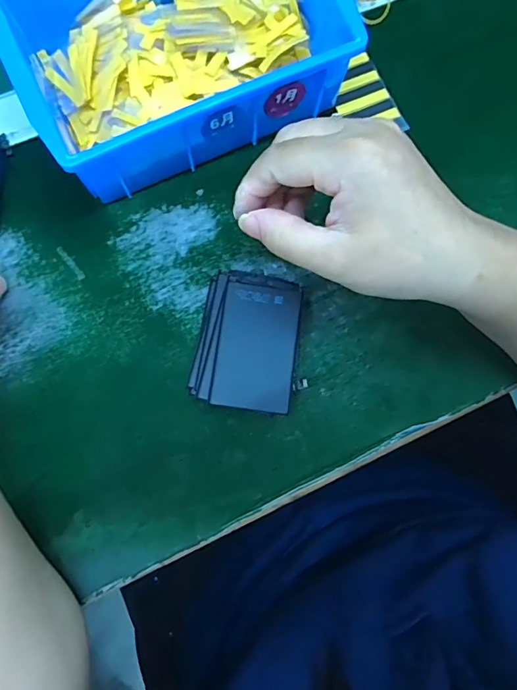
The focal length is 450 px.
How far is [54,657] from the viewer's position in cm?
22.4

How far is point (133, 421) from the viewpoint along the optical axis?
0.931 ft

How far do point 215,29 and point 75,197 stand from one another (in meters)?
0.146

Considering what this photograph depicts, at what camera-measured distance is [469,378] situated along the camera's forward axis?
299 millimetres

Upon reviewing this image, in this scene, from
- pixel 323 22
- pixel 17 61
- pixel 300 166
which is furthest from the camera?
pixel 323 22

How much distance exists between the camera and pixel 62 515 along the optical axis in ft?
0.892

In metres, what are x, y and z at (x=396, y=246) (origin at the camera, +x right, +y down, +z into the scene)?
(0.058, -0.041, 0.191)

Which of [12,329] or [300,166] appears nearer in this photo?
[300,166]

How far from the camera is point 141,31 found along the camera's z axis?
0.304 m

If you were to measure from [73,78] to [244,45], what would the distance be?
0.374ft

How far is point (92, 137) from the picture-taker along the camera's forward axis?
0.298 m

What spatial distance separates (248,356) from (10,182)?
0.208 m

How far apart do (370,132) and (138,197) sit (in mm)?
185

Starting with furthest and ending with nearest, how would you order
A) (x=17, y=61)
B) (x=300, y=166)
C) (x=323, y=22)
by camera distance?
(x=323, y=22) → (x=17, y=61) → (x=300, y=166)

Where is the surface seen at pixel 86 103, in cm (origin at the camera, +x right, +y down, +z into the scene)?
(-11.1, -15.6, 29.5)

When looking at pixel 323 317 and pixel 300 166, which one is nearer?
pixel 300 166

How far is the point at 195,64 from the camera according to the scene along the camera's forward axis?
0.982ft

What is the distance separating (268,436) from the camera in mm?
286

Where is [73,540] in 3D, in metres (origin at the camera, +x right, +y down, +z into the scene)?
(-0.110, 0.116, 0.270)

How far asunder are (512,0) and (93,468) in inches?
18.26

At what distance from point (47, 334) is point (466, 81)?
366 millimetres

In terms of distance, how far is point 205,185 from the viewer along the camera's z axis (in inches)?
12.50

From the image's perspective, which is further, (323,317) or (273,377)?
(323,317)
